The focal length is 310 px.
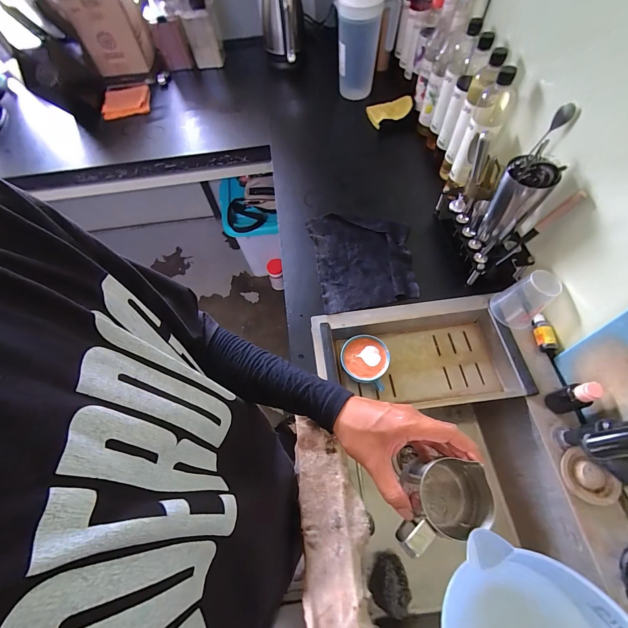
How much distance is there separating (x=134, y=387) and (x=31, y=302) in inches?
3.23

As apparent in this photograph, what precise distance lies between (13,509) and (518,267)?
0.786 m

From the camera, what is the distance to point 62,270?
0.724ft

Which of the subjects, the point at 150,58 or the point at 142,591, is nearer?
the point at 142,591

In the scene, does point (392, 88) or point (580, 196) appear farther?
point (392, 88)

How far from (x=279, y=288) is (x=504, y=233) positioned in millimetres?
1289

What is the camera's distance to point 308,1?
107.6 centimetres

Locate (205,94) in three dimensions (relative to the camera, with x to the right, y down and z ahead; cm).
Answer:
(-38.9, -78.9, 112.5)

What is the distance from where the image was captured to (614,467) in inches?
17.54

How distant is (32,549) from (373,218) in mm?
780

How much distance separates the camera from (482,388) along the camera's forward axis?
62.1 centimetres

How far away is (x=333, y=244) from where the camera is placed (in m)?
0.758

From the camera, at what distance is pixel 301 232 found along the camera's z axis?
0.784 m

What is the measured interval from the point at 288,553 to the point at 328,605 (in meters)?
0.089

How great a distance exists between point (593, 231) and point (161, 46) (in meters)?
1.389

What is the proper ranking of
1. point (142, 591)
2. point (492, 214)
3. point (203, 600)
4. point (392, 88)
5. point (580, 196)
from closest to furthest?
point (142, 591) → point (203, 600) → point (580, 196) → point (492, 214) → point (392, 88)

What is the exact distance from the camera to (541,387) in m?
0.567

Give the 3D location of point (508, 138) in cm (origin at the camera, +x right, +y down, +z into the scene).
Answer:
(42.4, -38.0, 67.6)

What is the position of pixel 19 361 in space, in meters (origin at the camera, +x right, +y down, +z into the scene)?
(-0.160, 0.026, 0.167)

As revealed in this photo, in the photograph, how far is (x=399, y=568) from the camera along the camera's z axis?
0.587 meters

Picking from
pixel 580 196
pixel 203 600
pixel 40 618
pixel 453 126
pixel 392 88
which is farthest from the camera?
pixel 392 88

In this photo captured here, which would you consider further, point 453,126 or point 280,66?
point 280,66

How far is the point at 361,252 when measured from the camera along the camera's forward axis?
28.86 inches
